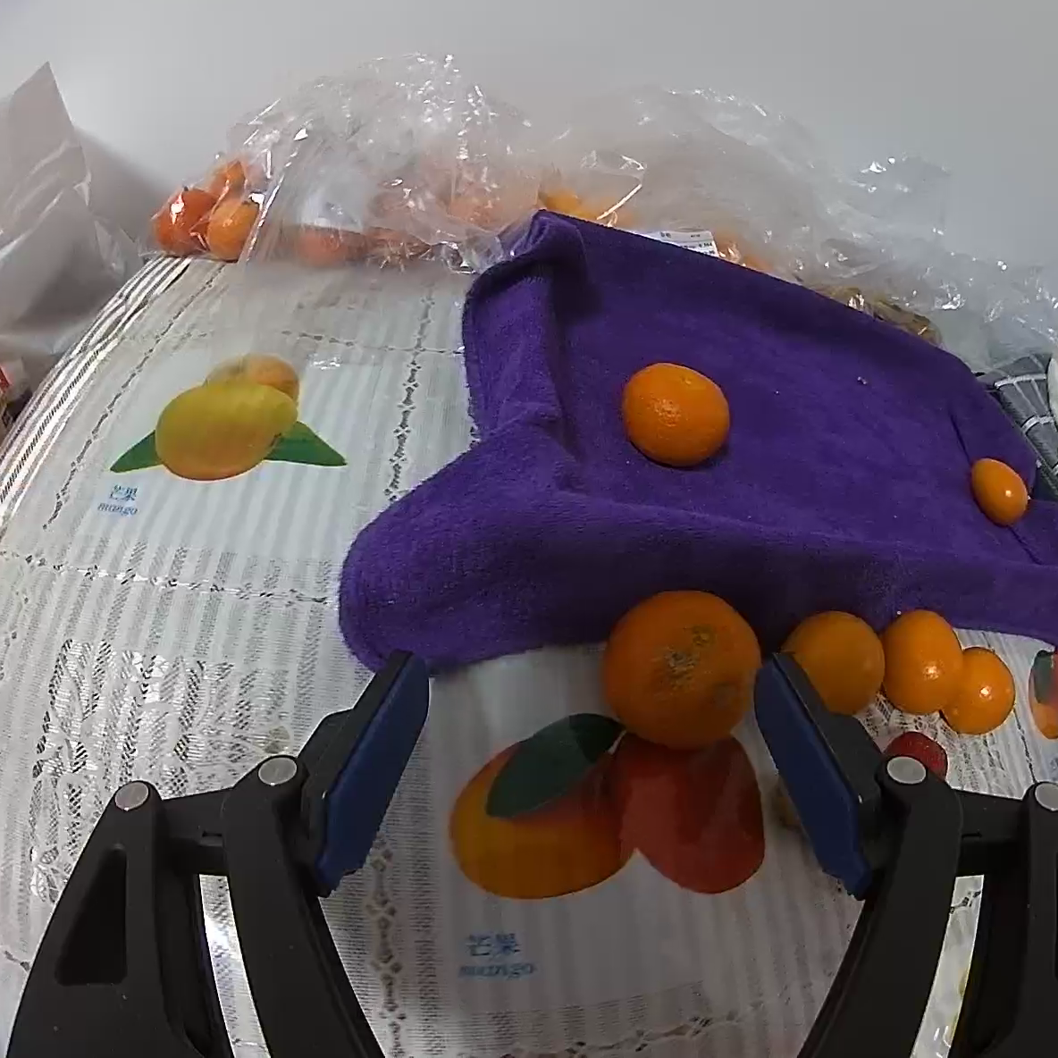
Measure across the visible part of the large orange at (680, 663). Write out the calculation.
True size ≈ 3.9 cm
Edge pixels: (662, 744), (697, 592)
Apparent size = √((697 - 662)² + (744 - 592)²) = 156 px
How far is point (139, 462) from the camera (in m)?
0.141
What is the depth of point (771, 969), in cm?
10.0
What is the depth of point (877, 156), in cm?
29.6
